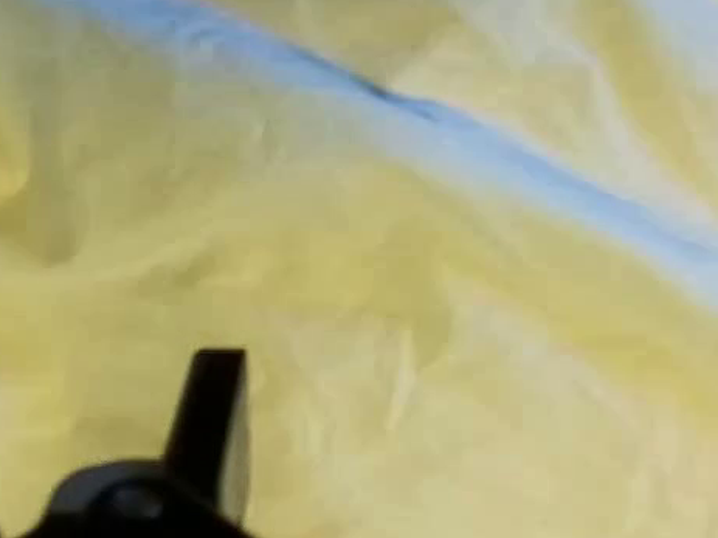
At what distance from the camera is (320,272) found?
422mm

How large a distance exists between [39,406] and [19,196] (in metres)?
0.094

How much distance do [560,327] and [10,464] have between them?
241mm

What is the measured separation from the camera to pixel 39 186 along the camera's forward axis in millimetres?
424

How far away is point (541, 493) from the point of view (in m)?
0.445

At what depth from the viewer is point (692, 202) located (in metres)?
0.431

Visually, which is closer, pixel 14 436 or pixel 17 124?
pixel 17 124

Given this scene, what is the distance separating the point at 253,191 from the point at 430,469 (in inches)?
5.00

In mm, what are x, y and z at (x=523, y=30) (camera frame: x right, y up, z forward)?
(59, 87, 415)

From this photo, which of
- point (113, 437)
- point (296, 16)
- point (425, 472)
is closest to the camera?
point (296, 16)

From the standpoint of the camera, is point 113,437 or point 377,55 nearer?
point 377,55

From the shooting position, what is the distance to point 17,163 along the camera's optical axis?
0.431 metres

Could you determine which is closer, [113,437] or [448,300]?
[448,300]

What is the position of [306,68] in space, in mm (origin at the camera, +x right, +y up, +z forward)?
(-19, 72, 408)

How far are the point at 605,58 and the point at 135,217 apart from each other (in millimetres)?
181

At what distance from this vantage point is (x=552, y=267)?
1.400ft

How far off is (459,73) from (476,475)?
6.03 inches

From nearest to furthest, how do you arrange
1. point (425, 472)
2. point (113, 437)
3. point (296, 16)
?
point (296, 16), point (425, 472), point (113, 437)

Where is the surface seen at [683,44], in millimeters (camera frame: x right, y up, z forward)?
(120, 84, 427)

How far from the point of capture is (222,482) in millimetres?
129

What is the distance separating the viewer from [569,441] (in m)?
0.439

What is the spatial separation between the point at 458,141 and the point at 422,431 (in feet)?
0.363

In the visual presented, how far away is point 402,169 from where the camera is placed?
417 millimetres
